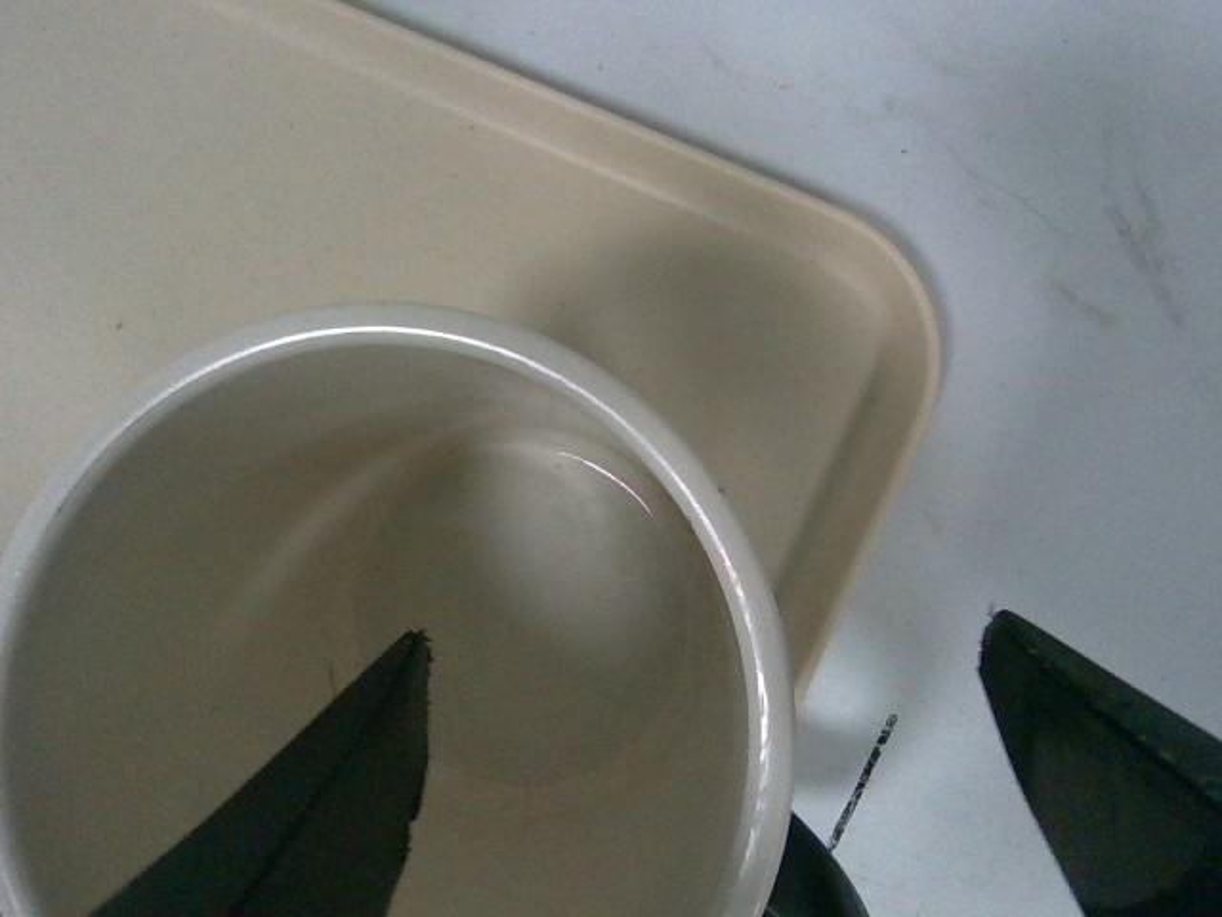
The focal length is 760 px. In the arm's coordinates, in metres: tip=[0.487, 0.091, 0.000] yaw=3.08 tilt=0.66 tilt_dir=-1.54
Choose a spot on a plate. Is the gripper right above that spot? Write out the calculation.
Plate: pixel (575, 190)
Spot straight below the gripper: (667, 610)
Gap right in the image: about -0.023 m
Gap up in the image: about 0.098 m
Image right, in the arm's axes = (cos(yaw), sin(yaw)) = (cos(3.08), sin(3.08)) = (-0.998, 0.062)
Image up, in the arm's axes = (-sin(yaw), cos(yaw)) = (-0.062, -0.998)
Move = gap right * image right + gap up * image up = -0.023 * (-0.998, 0.062) + 0.098 * (-0.062, -0.998) = (0.017, -0.099) m
Target = tip + move = (0.487, 0.091) + (0.017, -0.099) = (0.504, -0.008) m
Length of the move = sqrt(0.017^2 + (-0.099)^2) = 0.100 m
Lined up (within 0.02 m)? 0.100 >= 0.02, so no
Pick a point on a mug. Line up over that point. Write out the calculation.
Mug: pixel (384, 556)
Spot straight below the gripper: (667, 610)
Gap right in the image: about -0.063 m
Gap up in the image: about 0.011 m
Image right, in the arm's axes = (cos(yaw), sin(yaw)) = (cos(3.08), sin(3.08)) = (-0.998, 0.062)
Image up, in the arm's axes = (-sin(yaw), cos(yaw)) = (-0.062, -0.998)
Move = gap right * image right + gap up * image up = -0.063 * (-0.998, 0.062) + 0.011 * (-0.062, -0.998) = (0.062, -0.015) m
Target = tip + move = (0.487, 0.091) + (0.062, -0.015) = (0.549, 0.076) m
Length of the move = sqrt(0.062^2 + (-0.015)^2) = 0.064 m
Lined up before moving (within 0.02 m)? 0.064 >= 0.02, so no
